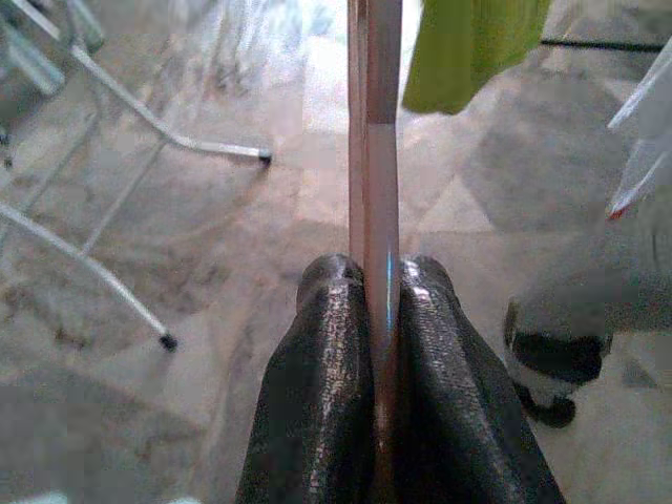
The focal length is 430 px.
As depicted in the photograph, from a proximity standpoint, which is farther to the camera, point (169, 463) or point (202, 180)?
point (202, 180)

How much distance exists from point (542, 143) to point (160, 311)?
928mm

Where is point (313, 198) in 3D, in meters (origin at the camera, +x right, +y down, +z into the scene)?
(-0.059, -0.114, 0.985)

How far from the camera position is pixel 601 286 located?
12.69 inches

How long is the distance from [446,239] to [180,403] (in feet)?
2.029

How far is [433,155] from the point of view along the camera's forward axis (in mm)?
1008

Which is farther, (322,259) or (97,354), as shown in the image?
(97,354)

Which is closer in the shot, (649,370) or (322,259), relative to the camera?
(322,259)

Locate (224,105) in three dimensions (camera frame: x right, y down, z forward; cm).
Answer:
(-31.7, -39.5, 118.3)

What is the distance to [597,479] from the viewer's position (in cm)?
66.9

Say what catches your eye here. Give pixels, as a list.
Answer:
- pink hanger (377, 159)

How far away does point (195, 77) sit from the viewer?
49.64 inches

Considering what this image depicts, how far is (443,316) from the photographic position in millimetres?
67

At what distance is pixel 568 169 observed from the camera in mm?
946

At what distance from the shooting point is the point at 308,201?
985mm

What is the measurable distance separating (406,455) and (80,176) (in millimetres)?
1264

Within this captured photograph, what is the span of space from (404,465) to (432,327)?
0.021m

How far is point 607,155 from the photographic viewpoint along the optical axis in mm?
950
